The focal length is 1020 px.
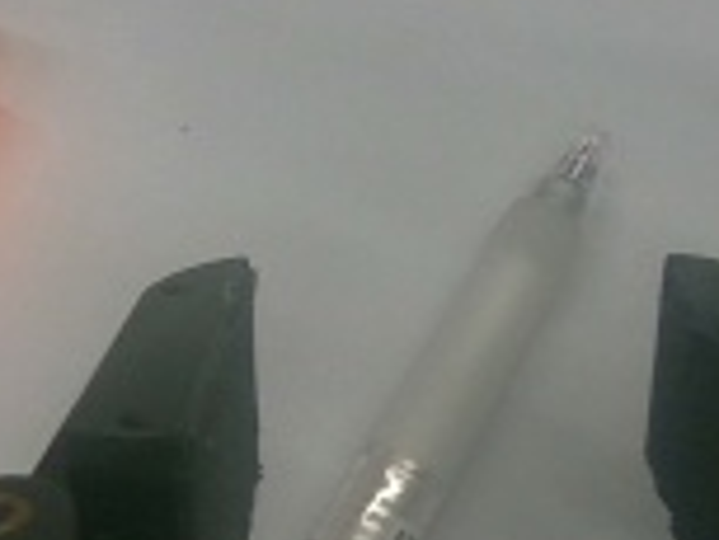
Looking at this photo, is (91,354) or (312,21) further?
(312,21)

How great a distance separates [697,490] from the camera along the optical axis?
0.298 feet

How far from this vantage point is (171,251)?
0.140 metres

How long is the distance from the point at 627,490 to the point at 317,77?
0.241 feet

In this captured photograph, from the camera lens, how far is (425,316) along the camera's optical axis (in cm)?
13.6

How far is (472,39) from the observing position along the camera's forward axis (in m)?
0.155

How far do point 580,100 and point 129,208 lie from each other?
0.066 metres

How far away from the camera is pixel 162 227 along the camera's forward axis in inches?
5.58

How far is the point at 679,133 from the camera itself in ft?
0.485

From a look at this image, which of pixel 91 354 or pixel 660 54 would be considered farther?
pixel 660 54

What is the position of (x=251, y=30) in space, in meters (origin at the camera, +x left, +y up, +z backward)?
(0.016, 0.035, -0.156)

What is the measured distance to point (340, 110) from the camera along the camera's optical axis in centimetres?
15.0

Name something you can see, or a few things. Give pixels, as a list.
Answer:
- clear white pen [401, 490]

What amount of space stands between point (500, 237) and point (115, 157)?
0.182ft

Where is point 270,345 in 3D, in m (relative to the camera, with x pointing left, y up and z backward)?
(0.012, -0.010, -0.134)

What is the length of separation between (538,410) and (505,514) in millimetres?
14

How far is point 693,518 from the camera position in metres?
0.091

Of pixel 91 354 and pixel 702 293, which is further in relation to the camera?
pixel 91 354
